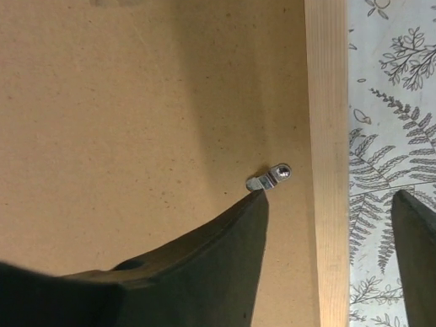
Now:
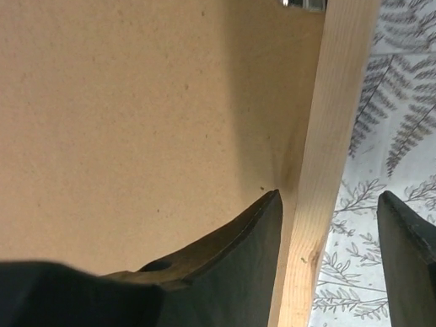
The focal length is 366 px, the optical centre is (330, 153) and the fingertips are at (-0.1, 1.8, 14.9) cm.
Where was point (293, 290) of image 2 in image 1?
out of view
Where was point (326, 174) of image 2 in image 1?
[337, 285]
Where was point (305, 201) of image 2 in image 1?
[323, 305]
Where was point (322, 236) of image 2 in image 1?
out of view
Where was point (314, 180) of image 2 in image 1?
[327, 290]
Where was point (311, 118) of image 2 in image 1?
[318, 250]
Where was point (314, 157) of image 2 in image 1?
[323, 274]
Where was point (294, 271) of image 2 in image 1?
out of view
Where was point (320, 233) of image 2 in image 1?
out of view
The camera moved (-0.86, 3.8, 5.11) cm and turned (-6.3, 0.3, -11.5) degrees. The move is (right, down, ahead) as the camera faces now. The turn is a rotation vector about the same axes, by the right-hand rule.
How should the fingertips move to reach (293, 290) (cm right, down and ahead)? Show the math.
Same point in image 1: out of view, so can't triangulate
Depth ~ 18.3 cm
Right of the camera = (x - centre x) * depth / focal length = (293 - 330) * 18.3 / 366 = -1.9 cm
Down from the camera = (y - centre y) * depth / focal length = (290 - 153) * 18.3 / 366 = 6.8 cm
From the fingertips = (right, down, depth) - fingertips = (-1.9, 6.8, 18.3) - (-0.1, 1.8, 14.9) = (-1.8, 5.0, 3.4) cm
Between the fingers? no
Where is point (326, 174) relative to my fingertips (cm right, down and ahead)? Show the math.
Same point in image 1: (337, 285)
Lens distortion: small
With the camera's turn undone = (337, 285) rotated by (6.3, -0.3, 11.5) degrees = (313, 240)
Disparity in y = 240 - 174 = 66 px
Pixels from centre = 240 - 153 = 87 px
Depth = (focal length * move down - pixels from centre * move ahead) / disparity = (366 * 3.8 - 87 * 5.11) / 66 = (1390.8 - 444.57) / 66 = 946.23 / 66 = 14.3 cm
Right of the camera = (x - centre x) * depth / focal length = (326 - 330) * 14.3 / 366 = -0.2 cm
Down from the camera = (y - centre y) * depth / focal length = (174 - 153) * 14.3 / 366 = 0.8 cm
From the fingertips = (right, down, depth) - fingertips = (-0.2, 0.8, 14.3) - (-0.1, 1.8, 14.9) = (-0.1, -1.0, -0.6) cm
Between the fingers? maybe
